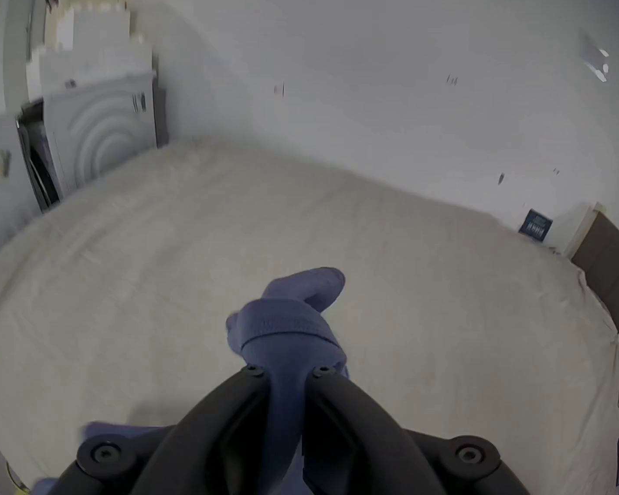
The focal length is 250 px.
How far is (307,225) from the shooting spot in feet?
1.997

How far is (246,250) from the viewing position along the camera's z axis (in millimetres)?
488

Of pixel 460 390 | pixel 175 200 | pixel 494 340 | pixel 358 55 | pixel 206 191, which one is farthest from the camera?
pixel 358 55

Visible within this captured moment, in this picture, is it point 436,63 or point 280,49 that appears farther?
point 280,49

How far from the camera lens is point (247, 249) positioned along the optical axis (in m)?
0.494

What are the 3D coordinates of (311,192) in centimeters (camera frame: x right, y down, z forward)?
(0.9, -17.4, 76.6)

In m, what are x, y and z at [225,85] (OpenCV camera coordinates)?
(-0.357, -0.721, 0.899)

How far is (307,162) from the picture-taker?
1.005m

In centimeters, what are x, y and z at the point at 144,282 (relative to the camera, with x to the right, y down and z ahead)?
(-29.1, 6.3, 36.9)

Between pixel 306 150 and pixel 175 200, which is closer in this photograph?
pixel 175 200

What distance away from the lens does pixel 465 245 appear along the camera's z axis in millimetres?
708

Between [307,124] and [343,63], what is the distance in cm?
29.0

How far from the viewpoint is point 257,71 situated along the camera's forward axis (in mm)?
839

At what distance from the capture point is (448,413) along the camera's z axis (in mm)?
286

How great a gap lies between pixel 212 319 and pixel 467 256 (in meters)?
0.703

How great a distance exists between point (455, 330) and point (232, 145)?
1.080 meters

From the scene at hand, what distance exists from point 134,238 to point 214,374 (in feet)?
1.178

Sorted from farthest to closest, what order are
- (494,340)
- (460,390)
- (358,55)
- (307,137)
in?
(307,137) → (358,55) → (494,340) → (460,390)

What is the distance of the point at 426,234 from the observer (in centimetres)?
70.7

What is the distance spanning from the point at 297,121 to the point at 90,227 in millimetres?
833

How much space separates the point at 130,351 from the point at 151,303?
94 mm

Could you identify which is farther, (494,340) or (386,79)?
(386,79)

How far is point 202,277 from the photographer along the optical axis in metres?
0.411
